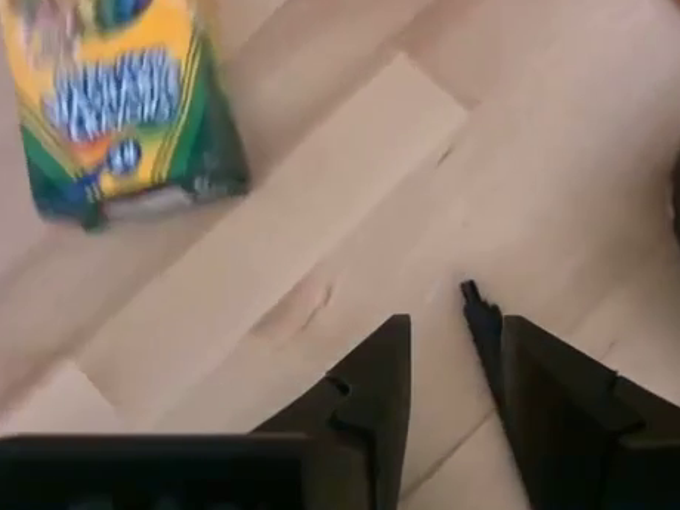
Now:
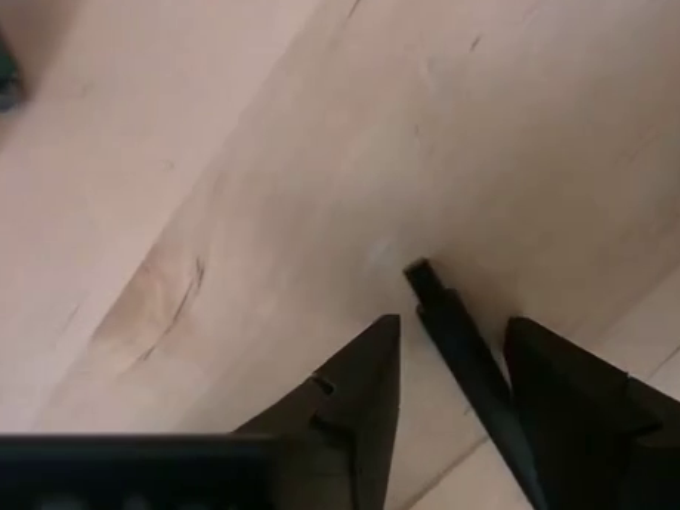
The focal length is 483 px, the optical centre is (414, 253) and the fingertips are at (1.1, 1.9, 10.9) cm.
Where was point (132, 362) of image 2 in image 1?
[270, 351]
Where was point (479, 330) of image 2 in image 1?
[500, 318]
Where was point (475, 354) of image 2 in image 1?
[493, 335]
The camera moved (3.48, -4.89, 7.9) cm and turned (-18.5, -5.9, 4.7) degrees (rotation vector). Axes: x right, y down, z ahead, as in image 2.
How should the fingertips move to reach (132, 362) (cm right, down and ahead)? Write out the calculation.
Match in image 1: (270, 351)
Lens distortion: small
Corrected for the turn = (270, 351) rotated by (18.5, 5.9, -4.7) degrees = (327, 202)
Parallax in x = 327 - 132 = 195 px
Pixels from centre = 327 - 414 = -87 px
Depth = (focal length × move right - pixels from centre × move ahead) / parallax = (483 × 3.48 - (-87) × 7.9) / 195 = (1680.84 - (-687.3)) / 195 = 2368.14 / 195 = 12.1 cm
Right of the camera = (x - centre x) × depth / focal length = (132 - 414) × 12.1 / 483 = -7.1 cm
Down from the camera = (y - centre y) × depth / focal length = (362 - 253) × 12.1 / 483 = 2.7 cm
Offset = (right, down, depth) - fingertips = (-7.1, 2.7, 12.1) - (1.1, 1.9, 10.9) = (-8.2, 0.8, 1.2) cm
Would closing now pinch that exact spot? no
